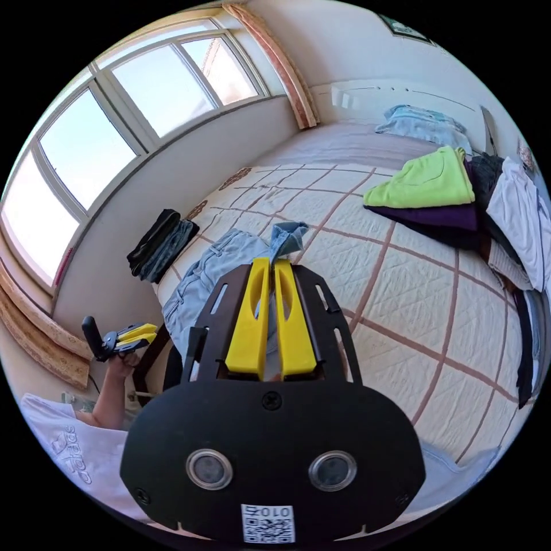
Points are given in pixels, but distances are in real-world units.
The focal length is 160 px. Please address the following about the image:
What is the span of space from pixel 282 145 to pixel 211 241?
1106mm

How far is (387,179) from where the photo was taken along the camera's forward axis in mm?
394

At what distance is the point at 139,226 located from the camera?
71.9cm

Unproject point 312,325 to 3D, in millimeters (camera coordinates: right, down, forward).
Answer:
(18, 22, 75)

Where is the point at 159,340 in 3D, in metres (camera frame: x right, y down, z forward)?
(-0.968, 0.496, 1.083)

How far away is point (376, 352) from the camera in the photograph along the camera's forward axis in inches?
8.04

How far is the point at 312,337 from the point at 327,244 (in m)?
0.318

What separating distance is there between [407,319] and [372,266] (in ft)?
0.395

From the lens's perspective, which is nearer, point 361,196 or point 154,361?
point 361,196

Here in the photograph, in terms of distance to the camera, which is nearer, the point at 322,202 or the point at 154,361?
the point at 322,202

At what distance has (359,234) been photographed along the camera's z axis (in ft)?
1.092

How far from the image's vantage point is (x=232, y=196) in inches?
28.69

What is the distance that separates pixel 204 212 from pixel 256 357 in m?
0.888

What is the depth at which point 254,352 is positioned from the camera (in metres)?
0.065

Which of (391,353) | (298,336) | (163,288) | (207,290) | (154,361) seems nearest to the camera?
(298,336)

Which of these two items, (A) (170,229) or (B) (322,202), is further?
(A) (170,229)

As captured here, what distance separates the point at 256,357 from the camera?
0.206 feet

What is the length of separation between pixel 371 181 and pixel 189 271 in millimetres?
672

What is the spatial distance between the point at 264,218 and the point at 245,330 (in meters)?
0.485

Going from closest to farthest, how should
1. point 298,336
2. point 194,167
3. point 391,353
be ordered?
point 298,336
point 391,353
point 194,167

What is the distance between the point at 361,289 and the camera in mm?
268

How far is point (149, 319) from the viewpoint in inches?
39.13

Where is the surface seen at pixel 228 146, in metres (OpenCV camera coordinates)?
(-0.332, -0.947, 0.875)
